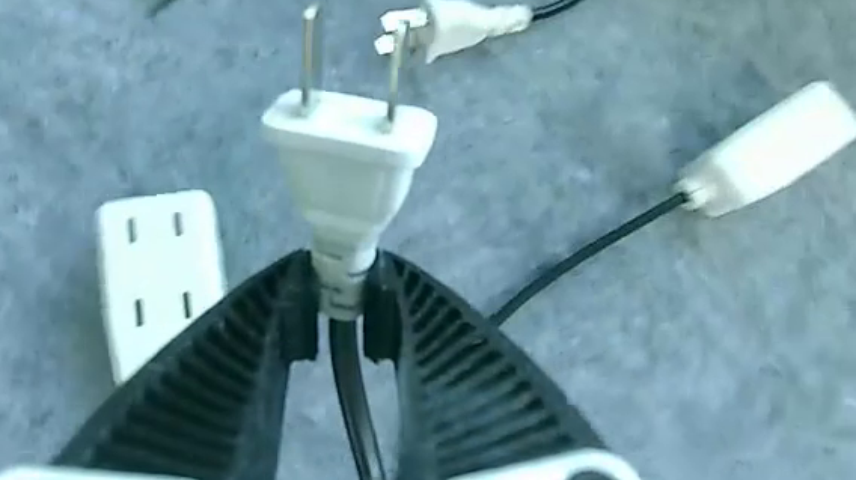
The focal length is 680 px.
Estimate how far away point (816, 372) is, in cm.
20.7
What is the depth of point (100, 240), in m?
0.18
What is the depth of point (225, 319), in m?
0.10
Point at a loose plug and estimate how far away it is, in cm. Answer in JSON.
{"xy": [457, 24], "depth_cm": 21.8}
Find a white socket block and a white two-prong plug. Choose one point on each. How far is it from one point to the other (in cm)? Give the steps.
White socket block: pixel (160, 276), depth ~ 17.6 cm
White two-prong plug: pixel (348, 155), depth ~ 9.5 cm
Offset across the image ~ 6.3 cm
Depth offset = 17.6 - 9.5 = 8.1 cm
Distance = sqrt(offset across the image**2 + depth offset**2) = sqrt(6.3**2 + 8.1**2) = 10.3 cm
